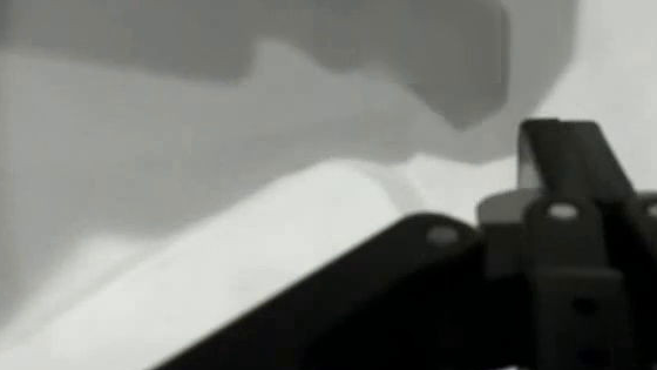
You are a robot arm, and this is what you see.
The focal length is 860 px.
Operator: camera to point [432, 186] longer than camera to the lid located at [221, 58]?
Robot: Yes
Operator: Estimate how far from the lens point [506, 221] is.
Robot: Approximately 13.6 centimetres
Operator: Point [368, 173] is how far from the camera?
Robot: Approximately 19.2 centimetres
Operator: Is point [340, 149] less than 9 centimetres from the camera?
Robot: No
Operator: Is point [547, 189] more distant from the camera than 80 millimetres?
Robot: Yes
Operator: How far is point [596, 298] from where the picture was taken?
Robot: Approximately 9.9 centimetres
